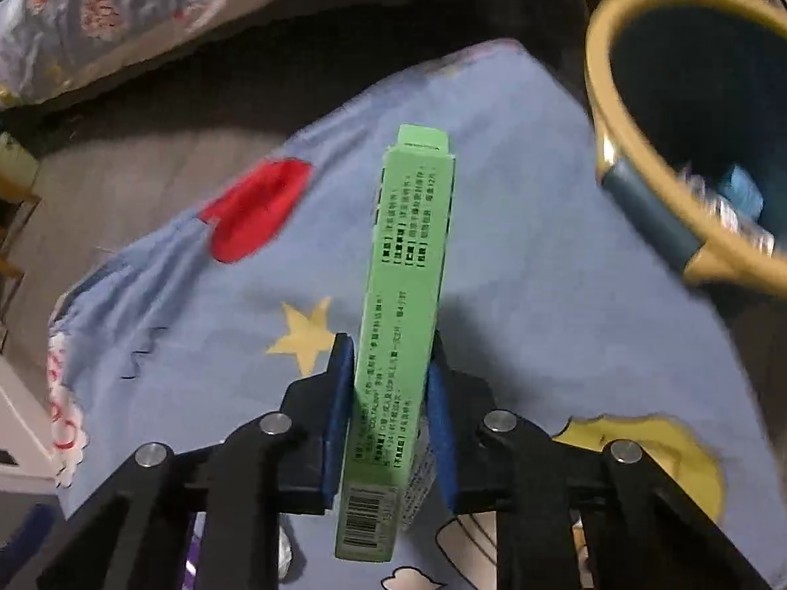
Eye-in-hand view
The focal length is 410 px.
Would you mind estimating how wide the green medicine box at (398,327) is? Reply in plain English.

Measured across, the green medicine box at (398,327) comes to 1.8 cm.

Say which is nearer to the lens: the blue cartoon-print cloth at (172,345) or the green medicine box at (398,327). Reply in plain English.

Of the two, the blue cartoon-print cloth at (172,345) and the green medicine box at (398,327), the one nearest the camera is the green medicine box.

